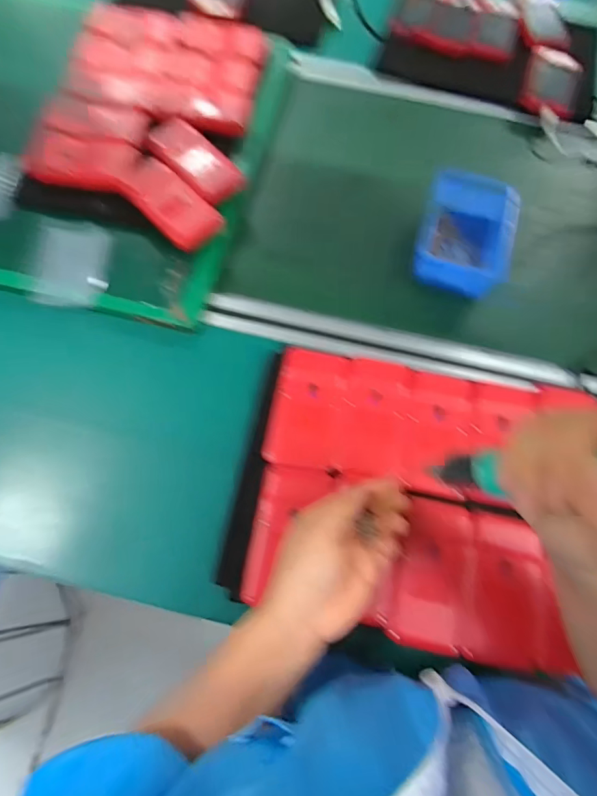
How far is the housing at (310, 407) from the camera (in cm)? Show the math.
Edge pixels: (319, 352), (295, 466)
True span ≈ 11.2 cm
Apparent span = √((319 - 295)² + (466 - 352)²) = 116 px
Focal length ≈ 440 px
Depth = focal length × true span / apparent span = 440 × 11.2 / 116 = 42.5 cm
